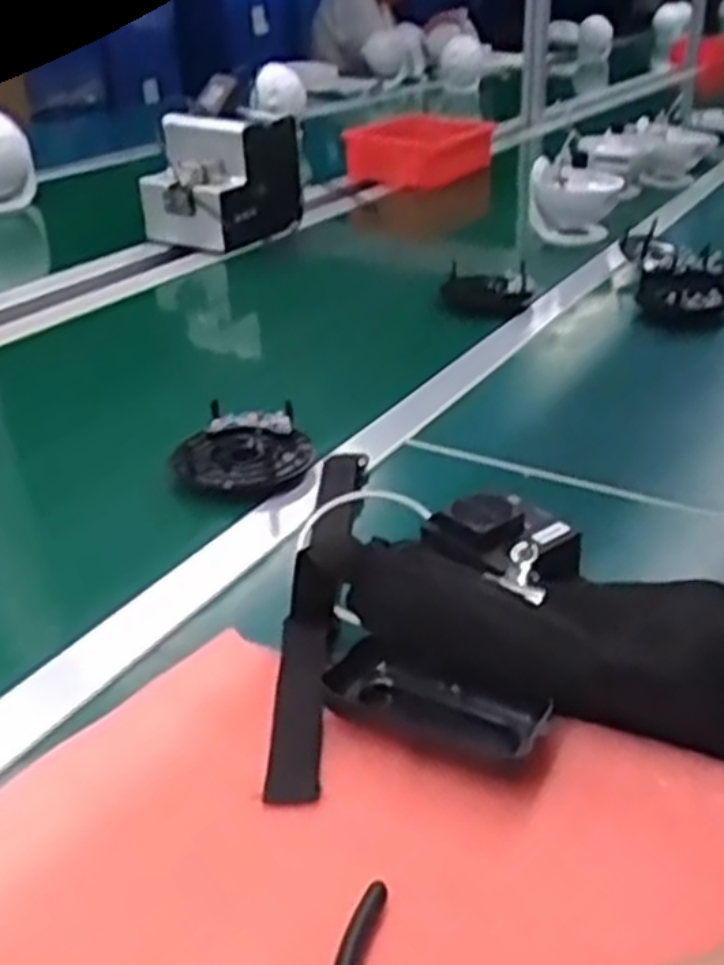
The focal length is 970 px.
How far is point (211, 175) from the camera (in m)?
1.23
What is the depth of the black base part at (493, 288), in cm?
115.0
